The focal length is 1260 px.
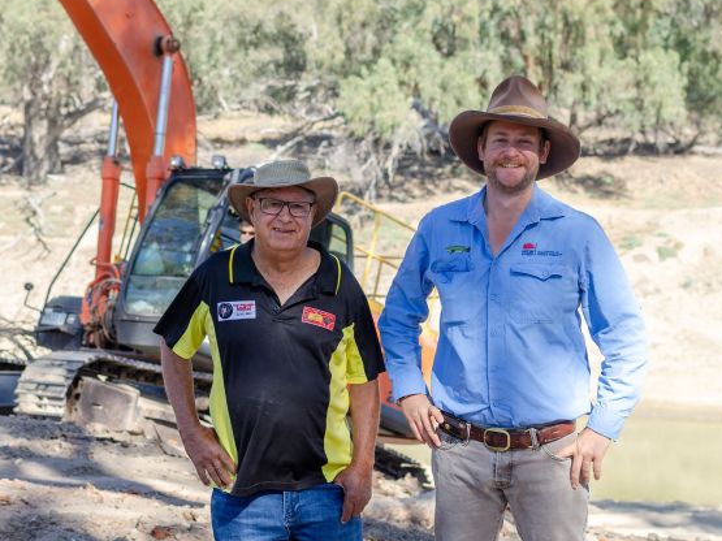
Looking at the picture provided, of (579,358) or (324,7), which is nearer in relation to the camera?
(579,358)

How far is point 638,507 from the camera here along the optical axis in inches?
482

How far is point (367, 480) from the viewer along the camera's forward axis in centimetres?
393

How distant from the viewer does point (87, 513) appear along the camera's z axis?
6.46 meters

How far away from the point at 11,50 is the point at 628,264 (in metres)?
15.0

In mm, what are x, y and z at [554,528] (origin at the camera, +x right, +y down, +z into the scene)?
(623, 830, 4061)

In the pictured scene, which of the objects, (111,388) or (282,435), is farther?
(111,388)

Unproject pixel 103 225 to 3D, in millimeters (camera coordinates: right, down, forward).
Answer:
(-2337, -407, 11350)

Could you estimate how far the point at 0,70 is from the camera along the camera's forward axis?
29.9 m

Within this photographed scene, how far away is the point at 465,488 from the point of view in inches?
164

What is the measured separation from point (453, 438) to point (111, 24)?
25.6ft

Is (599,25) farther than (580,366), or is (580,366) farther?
(599,25)

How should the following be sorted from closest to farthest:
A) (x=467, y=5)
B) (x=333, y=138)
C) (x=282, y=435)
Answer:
1. (x=282, y=435)
2. (x=467, y=5)
3. (x=333, y=138)

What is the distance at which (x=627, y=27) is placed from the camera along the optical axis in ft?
95.6

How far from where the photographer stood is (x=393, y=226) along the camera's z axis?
27605 millimetres

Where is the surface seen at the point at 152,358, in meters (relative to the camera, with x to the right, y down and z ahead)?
(-1.80, 0.76, 10.84)

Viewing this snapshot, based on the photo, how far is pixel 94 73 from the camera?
3053 cm

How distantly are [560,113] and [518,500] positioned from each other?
104ft

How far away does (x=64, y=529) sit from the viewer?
6.08m

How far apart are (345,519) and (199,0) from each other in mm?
26906

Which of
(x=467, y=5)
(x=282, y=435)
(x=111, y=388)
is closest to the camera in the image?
(x=282, y=435)

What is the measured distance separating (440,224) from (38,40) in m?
26.4

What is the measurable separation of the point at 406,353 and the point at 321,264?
0.57 m
